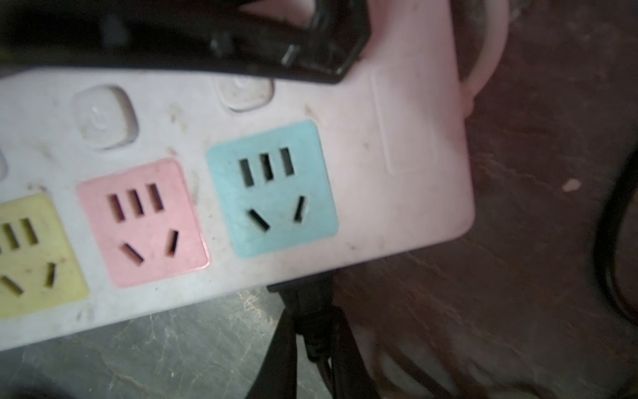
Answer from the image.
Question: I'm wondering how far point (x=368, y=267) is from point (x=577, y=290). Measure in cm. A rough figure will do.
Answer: 10 centimeters

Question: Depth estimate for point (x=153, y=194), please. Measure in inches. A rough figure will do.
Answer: 3 inches

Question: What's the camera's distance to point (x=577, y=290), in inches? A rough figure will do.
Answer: 4 inches

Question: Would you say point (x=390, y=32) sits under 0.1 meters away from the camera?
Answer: Yes

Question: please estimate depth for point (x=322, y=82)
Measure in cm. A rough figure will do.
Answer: 6 centimeters

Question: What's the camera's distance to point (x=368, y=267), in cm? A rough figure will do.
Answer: 10 centimeters

